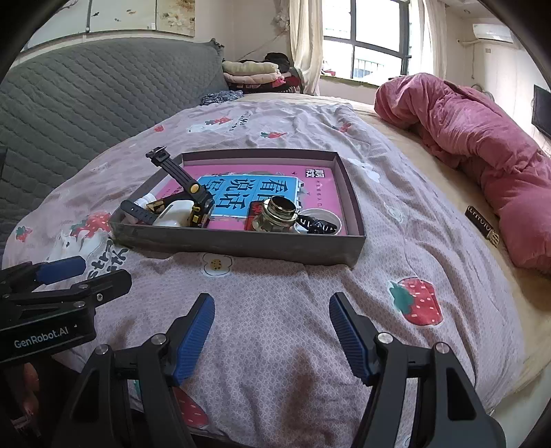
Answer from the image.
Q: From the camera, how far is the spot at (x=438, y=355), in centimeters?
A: 5.7 cm
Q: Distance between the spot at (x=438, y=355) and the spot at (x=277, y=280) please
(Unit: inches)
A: 6.0 in
